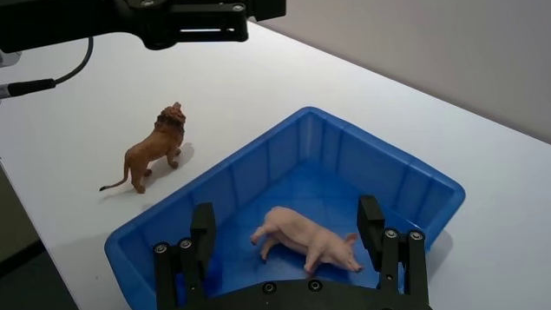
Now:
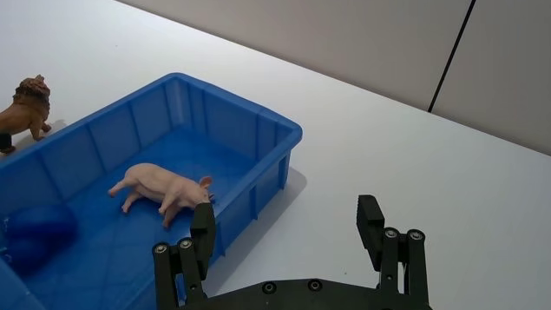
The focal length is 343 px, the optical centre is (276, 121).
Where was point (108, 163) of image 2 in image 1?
[242, 200]
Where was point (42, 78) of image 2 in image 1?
[179, 106]
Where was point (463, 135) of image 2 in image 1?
out of view
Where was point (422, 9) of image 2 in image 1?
out of view
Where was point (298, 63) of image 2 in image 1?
[422, 89]
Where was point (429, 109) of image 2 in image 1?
out of view
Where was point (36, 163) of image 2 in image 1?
[187, 205]
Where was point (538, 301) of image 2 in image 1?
out of view
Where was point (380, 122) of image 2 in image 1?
[533, 171]
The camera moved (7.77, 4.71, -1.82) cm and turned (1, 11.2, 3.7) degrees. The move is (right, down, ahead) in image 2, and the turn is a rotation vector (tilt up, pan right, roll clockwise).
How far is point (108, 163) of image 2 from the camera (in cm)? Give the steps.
Match in image 1: (242, 200)
Lens distortion: small
Without the rotation = (242, 200) rotated by (-1, -11.2, -3.7) degrees = (177, 214)
Parallax in x = 177 - 108 = 69 px
Pixels from centre = 177 - 276 = -99 px
Depth = (focal length * move right - pixels from centre * move ahead) / parallax = (343 * 7.77 - (-99) * (-1.82)) / 69 = (2665.11 - 180.18) / 69 = 2484.93 / 69 = 36.0 cm
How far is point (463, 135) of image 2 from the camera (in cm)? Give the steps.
Match in image 1: out of view, so can't triangulate
Depth: about 44.1 cm
